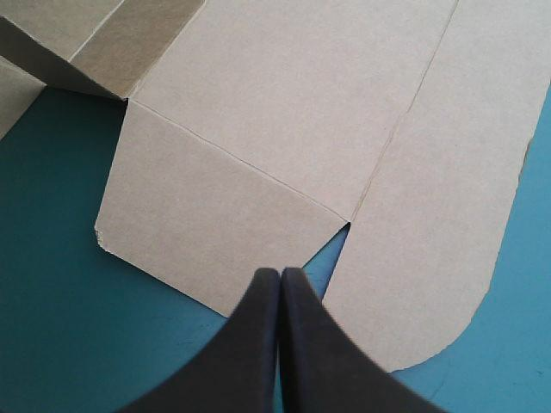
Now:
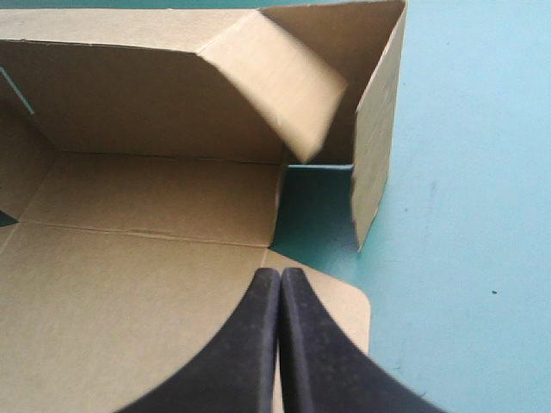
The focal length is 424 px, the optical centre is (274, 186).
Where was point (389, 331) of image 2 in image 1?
[412, 209]
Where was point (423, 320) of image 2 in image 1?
[451, 208]
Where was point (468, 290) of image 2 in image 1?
[508, 193]
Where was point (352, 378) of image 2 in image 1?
on the gripper
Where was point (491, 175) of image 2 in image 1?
out of view
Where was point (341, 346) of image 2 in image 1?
on the gripper
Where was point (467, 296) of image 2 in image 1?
[504, 198]
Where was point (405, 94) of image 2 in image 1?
out of view
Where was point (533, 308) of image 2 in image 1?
out of view
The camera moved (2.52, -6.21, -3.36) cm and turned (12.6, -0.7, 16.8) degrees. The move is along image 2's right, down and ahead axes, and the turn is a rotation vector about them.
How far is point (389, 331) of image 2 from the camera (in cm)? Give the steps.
Match in image 1: (412, 209)
Lens distortion: small
With the camera's turn undone = (412, 209) rotated by (-12.6, 0.7, -16.8) degrees = (436, 260)
Disparity in y = 260 − 331 = -71 px
Pixels from centre = 260 − 186 = 74 px
Depth = (focal length × move down − pixels from centre × move ahead) / disparity = (424 × (-6.21) − 74 × (-3.36)) / (-71) = (-2633.04 − (-248.64)) / (-71) = -2384.4 / (-71) = 33.6 cm
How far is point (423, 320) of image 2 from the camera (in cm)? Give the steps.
Match in image 1: (451, 208)
Lens distortion: small
With the camera's turn undone = (451, 208) rotated by (-12.6, 0.7, -16.8) degrees = (474, 248)
Disparity in y = 248 − 320 = -72 px
Pixels from centre = 248 − 186 = 62 px
Depth = (focal length × move down − pixels from centre × move ahead) / disparity = (424 × (-6.21) − 62 × (-3.36)) / (-72) = (-2633.04 − (-208.32)) / (-72) = -2424.72 / (-72) = 33.7 cm
